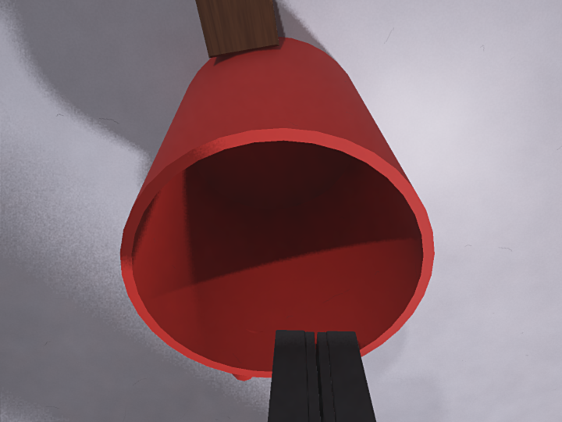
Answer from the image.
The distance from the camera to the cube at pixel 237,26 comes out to 166 millimeters.
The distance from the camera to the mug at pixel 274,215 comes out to 227 millimeters.
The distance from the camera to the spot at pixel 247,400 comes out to 316 millimeters.
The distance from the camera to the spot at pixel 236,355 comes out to 150 millimeters.
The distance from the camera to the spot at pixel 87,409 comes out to 315 millimeters.
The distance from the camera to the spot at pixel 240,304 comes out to 170 millimeters.
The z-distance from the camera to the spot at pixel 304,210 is 226 millimeters.
